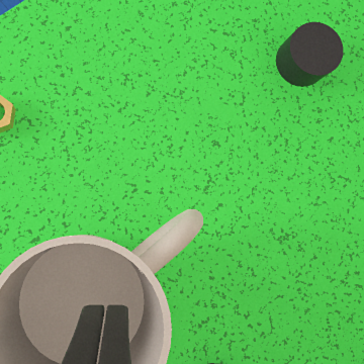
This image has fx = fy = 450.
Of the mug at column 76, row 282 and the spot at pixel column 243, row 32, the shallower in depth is the mug at column 76, row 282.
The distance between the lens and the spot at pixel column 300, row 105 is 28.2 cm.
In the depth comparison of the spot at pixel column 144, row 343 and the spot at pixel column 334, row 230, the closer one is the spot at pixel column 144, row 343.
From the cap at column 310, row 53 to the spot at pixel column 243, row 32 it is 4.3 cm.
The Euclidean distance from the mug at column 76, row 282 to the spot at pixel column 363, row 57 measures 22.1 cm.
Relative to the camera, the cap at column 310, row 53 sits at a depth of 26.4 cm.
